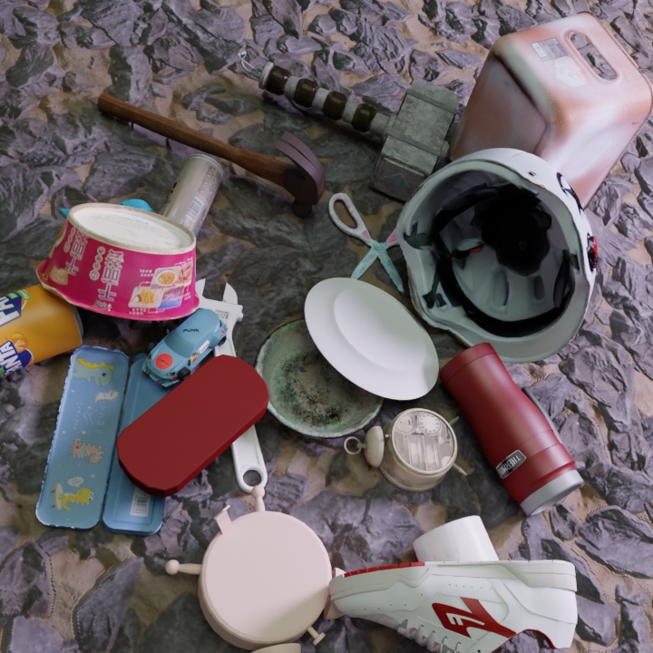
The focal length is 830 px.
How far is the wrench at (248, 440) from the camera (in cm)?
96.5
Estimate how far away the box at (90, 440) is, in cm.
89.8
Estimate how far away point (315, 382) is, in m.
0.961
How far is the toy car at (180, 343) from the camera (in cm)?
94.6
